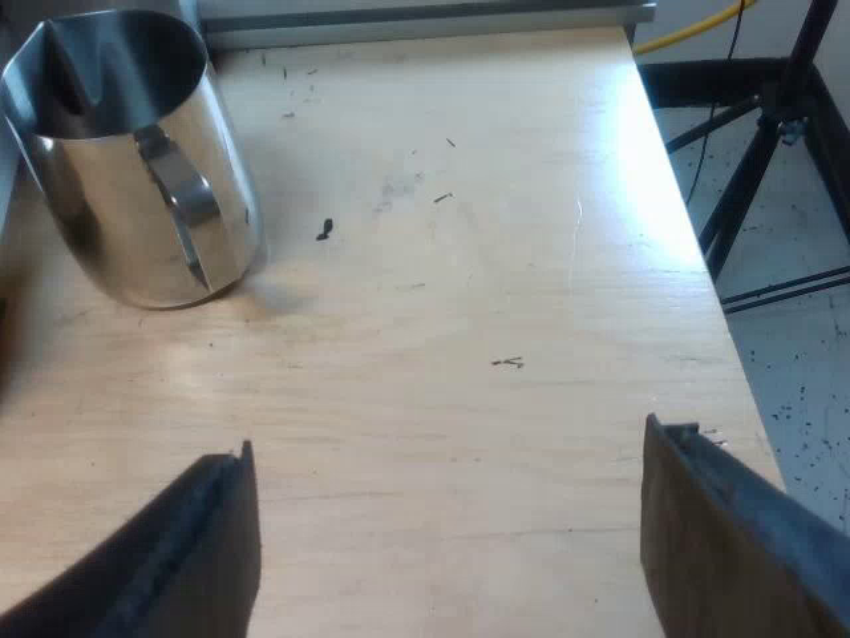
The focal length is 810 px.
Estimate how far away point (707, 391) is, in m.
0.310
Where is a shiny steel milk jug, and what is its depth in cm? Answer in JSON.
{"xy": [133, 161], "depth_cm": 27.1}
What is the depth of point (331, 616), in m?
0.263
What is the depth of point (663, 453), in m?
0.108
